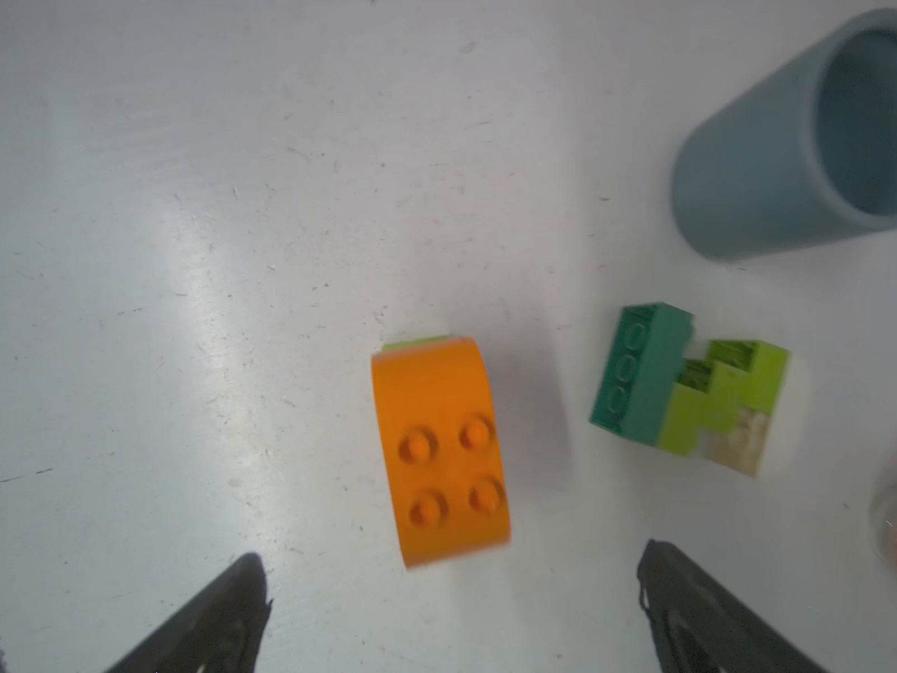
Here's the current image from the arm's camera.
Q1. To get the grey-blue cup sliding away from the orange brick at pixel (442, 449), which side of it do I hit, left or right, camera view?
A) right B) left
A1. B) left

Q2. Which direction, left or right in the image, do you nudge the orange brick at pixel (442, 449) to move it farther from the grey-blue cup?
A) right B) left
A2. B) left

Q3. Treating the image as a 2D array with row 0 at the bottom, is the orange brick at pixel (442, 449) in a higher-numbered row than the grey-blue cup?
A) no B) yes
A3. A) no

Q4. Rejecting the object shown higher in the frame, which of the orange brick at pixel (442, 449) or the grey-blue cup would be chosen?
A) the orange brick B) the grey-blue cup
A4. A) the orange brick

